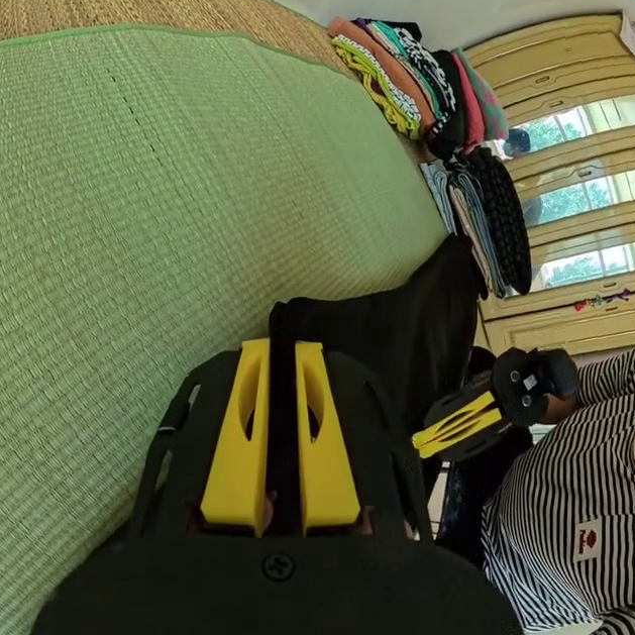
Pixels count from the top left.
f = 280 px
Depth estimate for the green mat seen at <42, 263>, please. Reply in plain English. 126 millimetres or so.
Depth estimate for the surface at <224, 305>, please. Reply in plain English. 230 millimetres or so.
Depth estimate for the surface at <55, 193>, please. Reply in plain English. 136 millimetres or so.
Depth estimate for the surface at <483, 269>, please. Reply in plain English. 865 millimetres or so.
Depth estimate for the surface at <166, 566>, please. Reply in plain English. 37 millimetres or so.
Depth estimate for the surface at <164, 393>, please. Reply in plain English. 174 millimetres or so.
